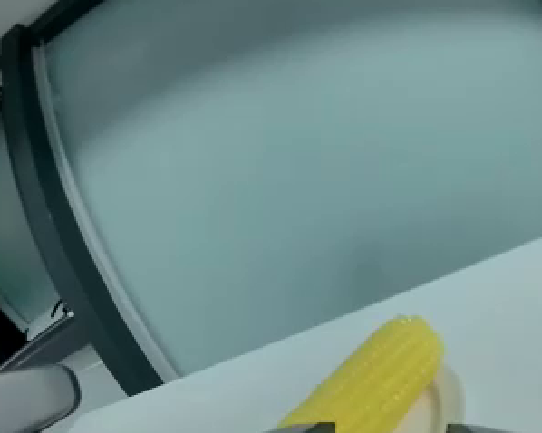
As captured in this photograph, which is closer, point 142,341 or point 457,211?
point 457,211

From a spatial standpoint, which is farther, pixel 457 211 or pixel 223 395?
pixel 457 211

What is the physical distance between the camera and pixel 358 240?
650 millimetres

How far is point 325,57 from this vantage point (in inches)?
25.47

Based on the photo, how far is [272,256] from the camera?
0.681m

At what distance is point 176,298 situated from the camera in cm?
71.9

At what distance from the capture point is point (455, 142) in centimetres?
60.6

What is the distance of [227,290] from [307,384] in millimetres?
495

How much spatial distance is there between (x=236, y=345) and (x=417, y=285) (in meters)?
0.516

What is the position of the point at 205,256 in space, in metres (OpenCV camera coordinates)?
(-0.160, 0.092, 0.702)

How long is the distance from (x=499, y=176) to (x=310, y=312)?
0.644 meters

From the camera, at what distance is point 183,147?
2.293 feet

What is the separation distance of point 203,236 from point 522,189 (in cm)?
87.6

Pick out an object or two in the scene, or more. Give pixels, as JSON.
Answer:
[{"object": "corn", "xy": [370, 377]}]

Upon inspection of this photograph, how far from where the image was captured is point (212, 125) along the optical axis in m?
0.687

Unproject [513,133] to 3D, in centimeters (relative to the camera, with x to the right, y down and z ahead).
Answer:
(63.3, -28.6, 57.8)

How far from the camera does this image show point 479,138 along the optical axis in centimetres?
59.5
